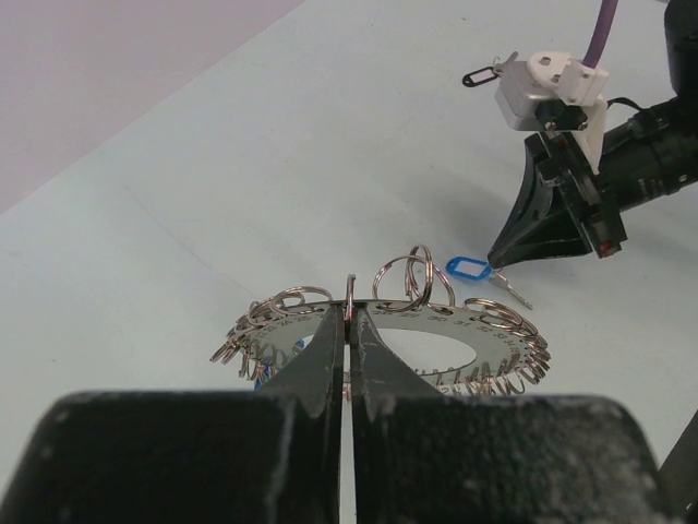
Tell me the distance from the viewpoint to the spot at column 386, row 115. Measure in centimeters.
~52.8 centimeters
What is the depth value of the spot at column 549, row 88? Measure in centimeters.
~23.7 centimeters
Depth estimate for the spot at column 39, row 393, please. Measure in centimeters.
~40.5 centimeters
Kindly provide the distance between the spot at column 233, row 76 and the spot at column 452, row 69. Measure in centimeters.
~30.0 centimeters
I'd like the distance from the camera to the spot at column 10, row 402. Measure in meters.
~0.404 meters
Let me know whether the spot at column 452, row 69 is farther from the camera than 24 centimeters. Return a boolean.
True
